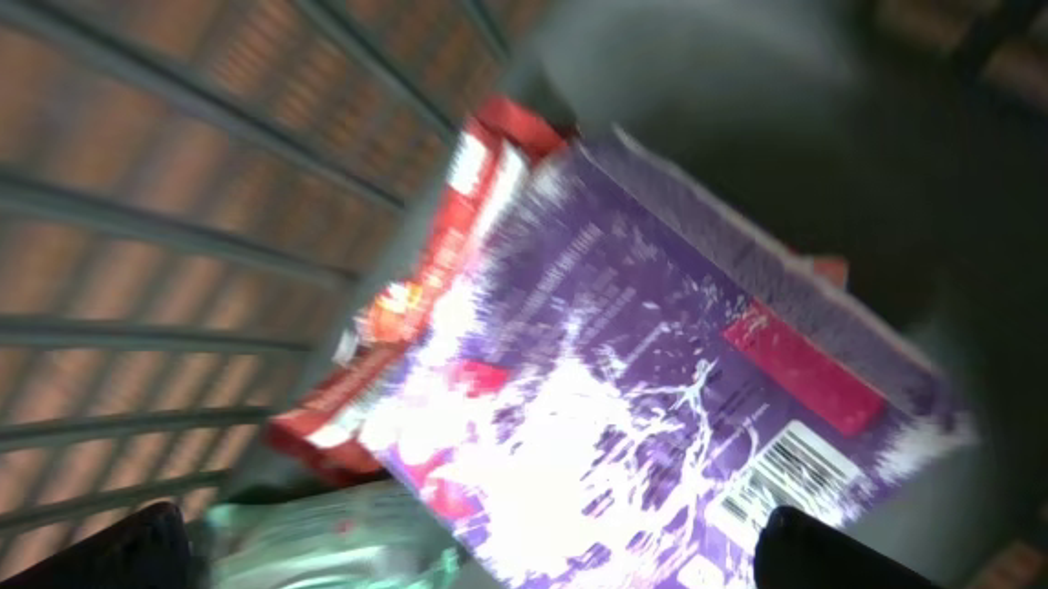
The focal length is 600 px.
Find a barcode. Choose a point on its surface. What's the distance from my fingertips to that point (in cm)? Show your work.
Where the fingertips would meet: pixel (461, 540), depth ≈ 9.5 cm
Barcode: pixel (798, 474), depth ≈ 14.5 cm
Ahead = object depth − fingertip depth = 14.5 − 9.5 = 5.0 cm
Right of the fingertips ≈ 8.2 cm
Down from the fingertips ≈ 0.2 cm
Total distance = √(ahead² + right² + down²) = √(5.0² + 8.2² + 0.2²) = 9.6 cm
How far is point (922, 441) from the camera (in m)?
0.139
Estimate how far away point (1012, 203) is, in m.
0.188
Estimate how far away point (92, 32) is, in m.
0.115
